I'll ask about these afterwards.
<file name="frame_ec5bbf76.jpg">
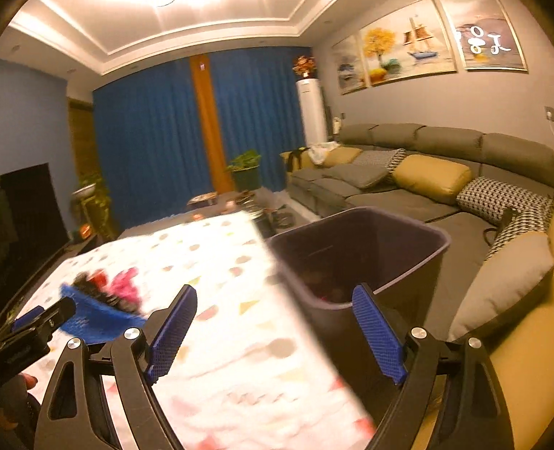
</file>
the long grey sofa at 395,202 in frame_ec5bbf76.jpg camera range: 130.9 cm.
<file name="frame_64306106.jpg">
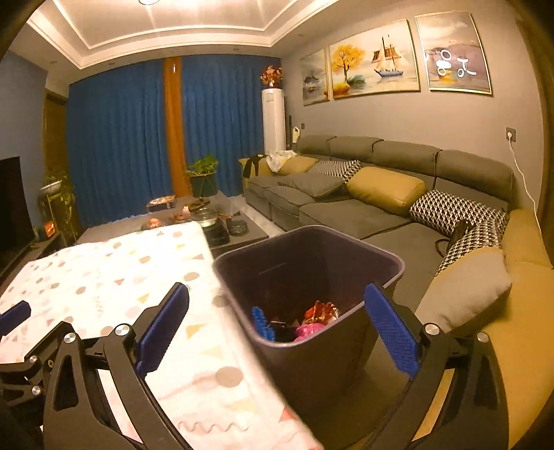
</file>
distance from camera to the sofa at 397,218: 126.1 cm.
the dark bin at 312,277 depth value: 44.0 cm.
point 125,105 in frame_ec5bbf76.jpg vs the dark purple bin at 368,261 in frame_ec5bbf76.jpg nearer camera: The dark purple bin at 368,261 in frame_ec5bbf76.jpg.
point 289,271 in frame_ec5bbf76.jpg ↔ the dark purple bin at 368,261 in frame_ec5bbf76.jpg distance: 23.6 cm.
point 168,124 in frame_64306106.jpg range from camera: 258.7 cm.
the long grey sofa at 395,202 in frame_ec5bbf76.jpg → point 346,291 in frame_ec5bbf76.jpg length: 110.0 cm.
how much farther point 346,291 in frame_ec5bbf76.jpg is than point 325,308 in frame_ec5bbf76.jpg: 25.3 cm.
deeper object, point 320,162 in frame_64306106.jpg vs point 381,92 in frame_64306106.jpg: Point 320,162 in frame_64306106.jpg.
